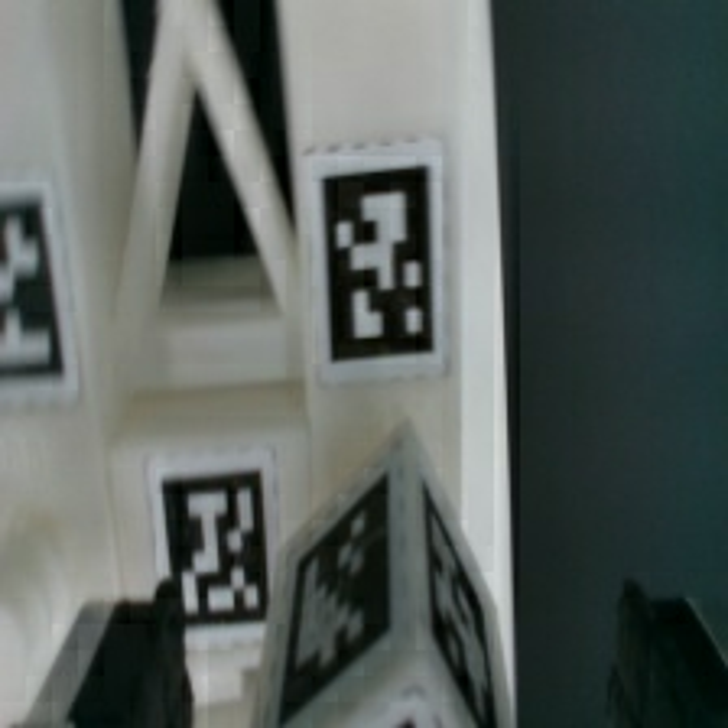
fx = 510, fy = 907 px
(1) Determine whether the point at (x=531, y=222) or the point at (x=274, y=342) is closer to the camera.
Solution: The point at (x=274, y=342).
(2) Determine whether the point at (x=339, y=303) or the point at (x=511, y=164) is closer to the camera.
Solution: The point at (x=339, y=303).
(3) Depth to the point at (x=63, y=502), please. [inches]
Solution: Approximately 4.1 inches.
(4) How far away does the point at (x=89, y=498) sit from the point where this was shot? [inches]
Solution: Approximately 4.1 inches.
(5) I'd like the distance from the camera to the point at (x=27, y=342). [inches]
Solution: Approximately 3.9 inches.
(6) What is the distance between the point at (x=274, y=342) and the point at (x=89, y=498), measured point to point? [inches]
Solution: Approximately 1.6 inches.
